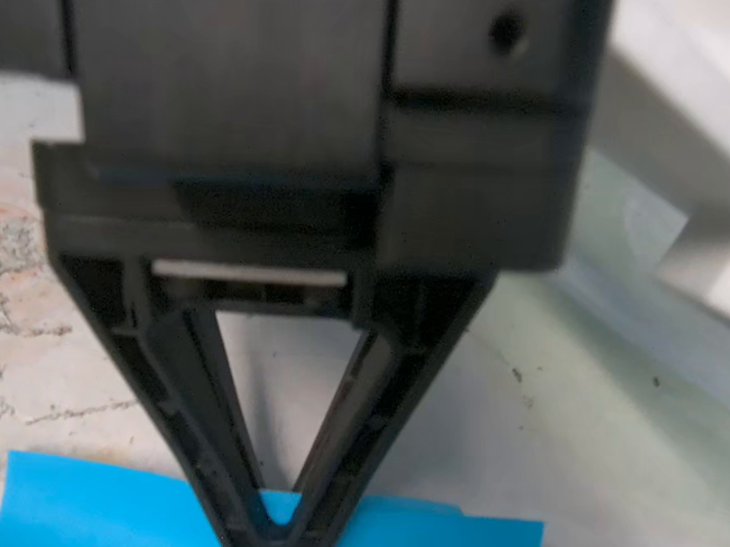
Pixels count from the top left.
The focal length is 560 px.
the point at [573, 424] range from camera:
17.2 centimeters.
distance the point at [691, 406] to the point at [510, 470]:
7.3 centimeters.
extra depth of the point at [578, 360] over the point at [59, 518]:
7.8 centimeters.
the point at [6, 384] z-depth:
13.4 centimeters.
the point at [691, 406] observed depth:
19.0 centimeters.
farther from camera (the point at [510, 470] vs the point at [399, 112]):
The point at [510, 470].
